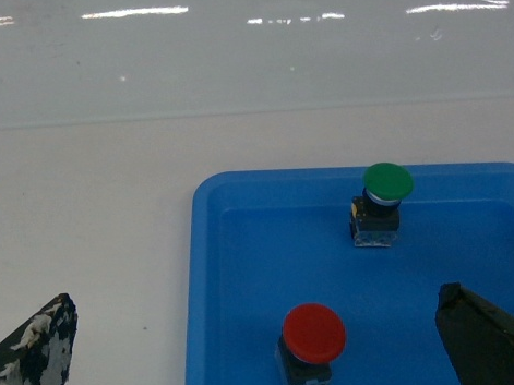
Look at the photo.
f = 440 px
Splitting the photo into two halves along a vertical line through the gripper, is the green button at 387,180 missing from the right or left part? Left
For the red button at 314,336 to switch to the other side of the gripper, must it move right or left in the camera's view? Left
